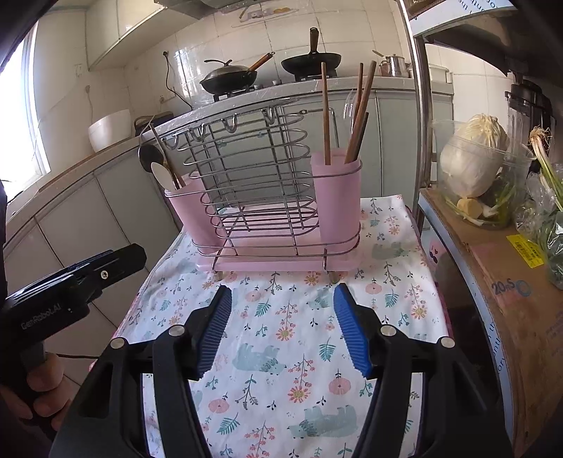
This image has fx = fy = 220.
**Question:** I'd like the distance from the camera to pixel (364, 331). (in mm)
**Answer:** Roughly 77 mm.

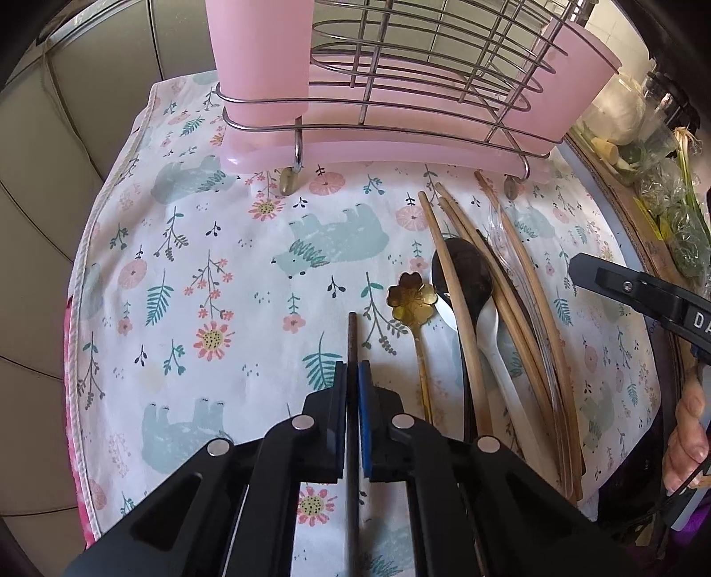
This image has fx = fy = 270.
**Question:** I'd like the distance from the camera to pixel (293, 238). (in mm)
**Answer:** Roughly 150 mm.

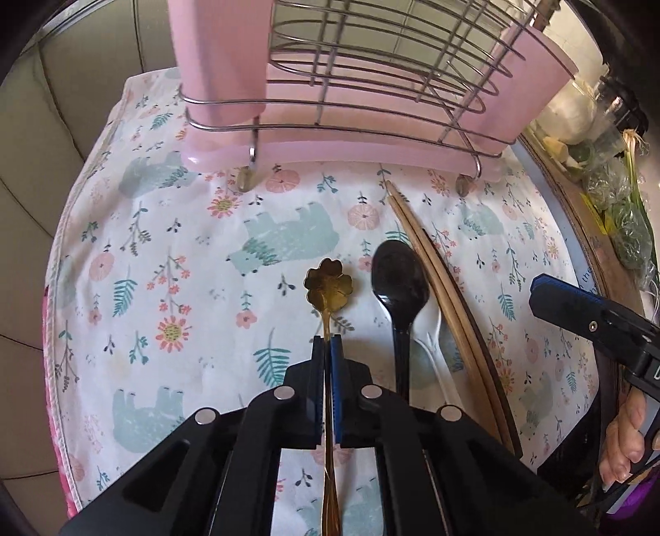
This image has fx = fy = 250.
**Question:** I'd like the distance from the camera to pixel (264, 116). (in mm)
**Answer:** Roughly 137 mm.

